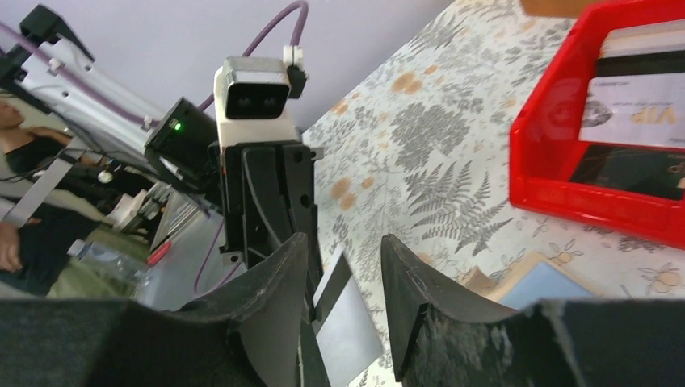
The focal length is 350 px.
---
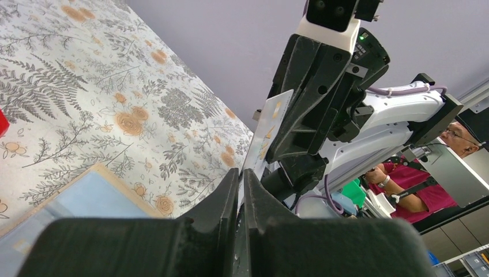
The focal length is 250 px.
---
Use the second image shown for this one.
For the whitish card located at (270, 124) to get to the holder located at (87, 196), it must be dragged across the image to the left.
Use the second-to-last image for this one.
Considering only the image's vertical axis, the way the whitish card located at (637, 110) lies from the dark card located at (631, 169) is up.
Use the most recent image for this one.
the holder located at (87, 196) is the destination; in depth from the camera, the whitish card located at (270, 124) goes farther
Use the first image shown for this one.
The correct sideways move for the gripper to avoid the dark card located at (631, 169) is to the left.
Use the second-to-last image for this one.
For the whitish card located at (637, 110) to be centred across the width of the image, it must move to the left.
